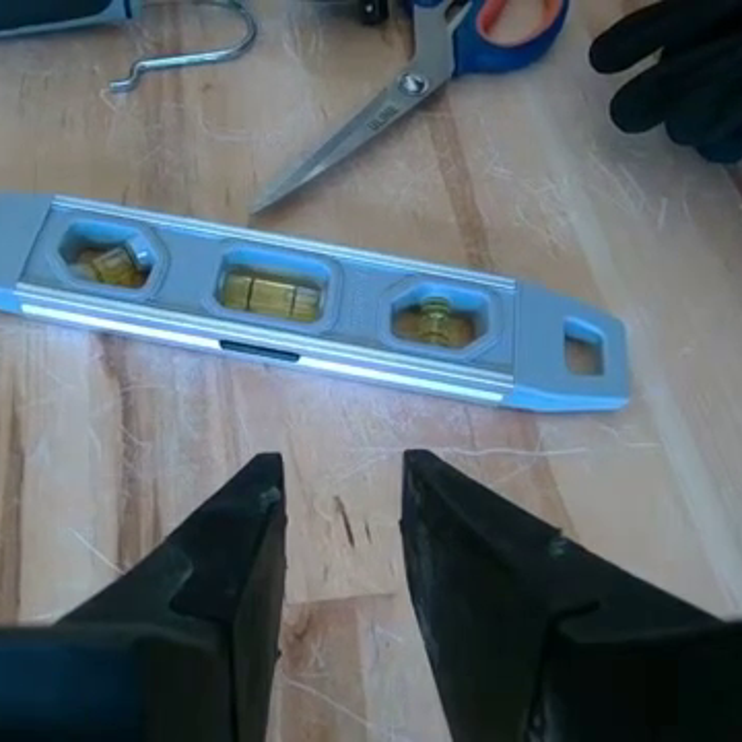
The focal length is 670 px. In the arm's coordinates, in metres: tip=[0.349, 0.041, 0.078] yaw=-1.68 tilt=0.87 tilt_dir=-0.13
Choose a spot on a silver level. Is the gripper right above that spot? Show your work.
Silver level: pixel (273, 293)
Where the gripper would land: (308, 584)
Error right in the image ≈ -0.012 m
Error up in the image ≈ 0.087 m
Image right, in the arm's axes = (cos(yaw), sin(yaw)) = (cos(-1.68), sin(-1.68)) = (-0.109, -0.994)
Image up, in the arm's axes = (-sin(yaw), cos(yaw)) = (0.994, -0.109)
Move = error right × image right + error up × image up = -0.012 × (-0.109, -0.994) + 0.087 × (0.994, -0.109) = (0.088, 0.002) m
Target = tip + move = (0.349, 0.041) + (0.088, 0.002) = (0.437, 0.043) m
Distance to move = √(0.088² + 0.002²) = 0.088 m
Lined up (within 0.02 m)? 0.088 ≥ 0.02, so no
